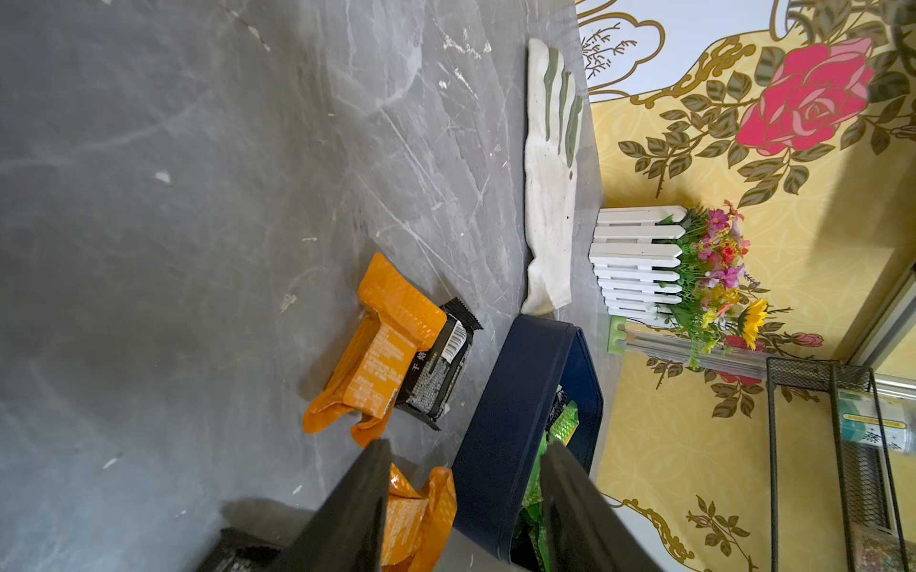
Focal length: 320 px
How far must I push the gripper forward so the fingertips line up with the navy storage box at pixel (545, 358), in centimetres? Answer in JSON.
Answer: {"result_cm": 15.9}
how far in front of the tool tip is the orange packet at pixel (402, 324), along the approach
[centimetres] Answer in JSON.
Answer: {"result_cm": 9.7}
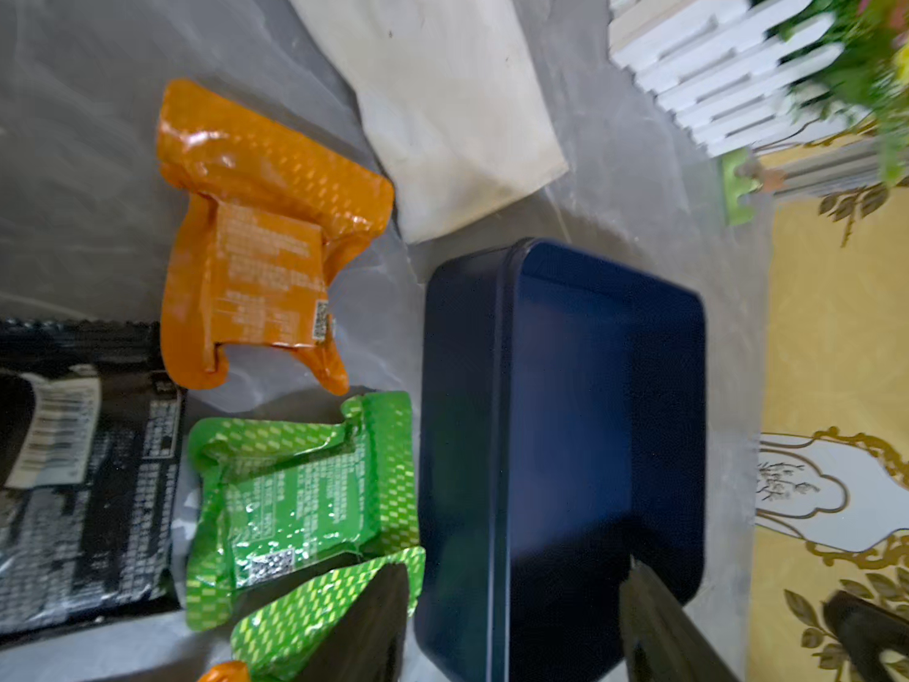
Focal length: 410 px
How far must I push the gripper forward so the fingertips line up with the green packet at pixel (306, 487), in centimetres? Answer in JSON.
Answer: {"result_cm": 4.8}
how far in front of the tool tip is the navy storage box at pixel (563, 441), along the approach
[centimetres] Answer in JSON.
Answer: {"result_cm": 14.6}
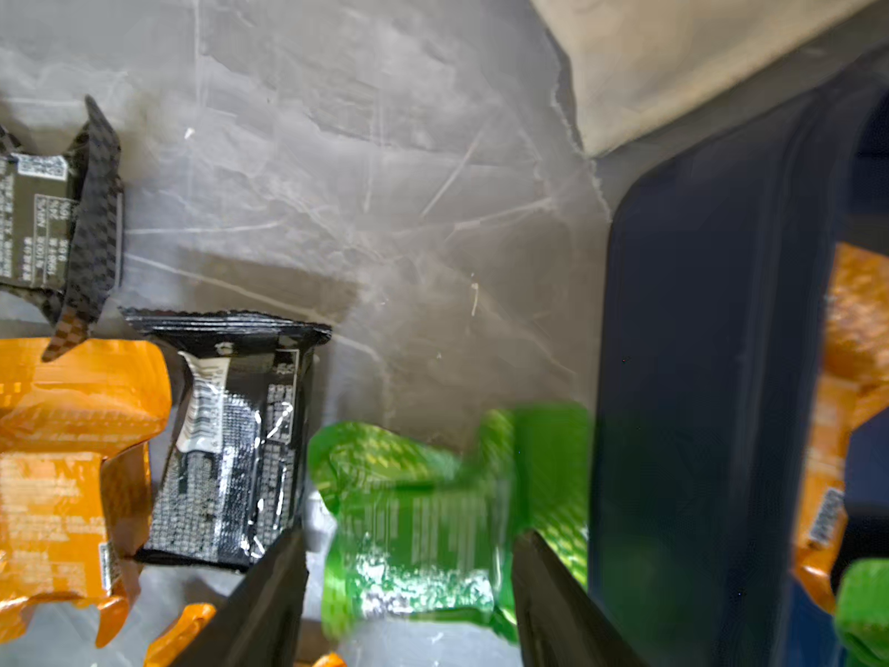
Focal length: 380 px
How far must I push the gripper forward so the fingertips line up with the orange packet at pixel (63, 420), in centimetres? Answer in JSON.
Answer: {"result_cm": 2.8}
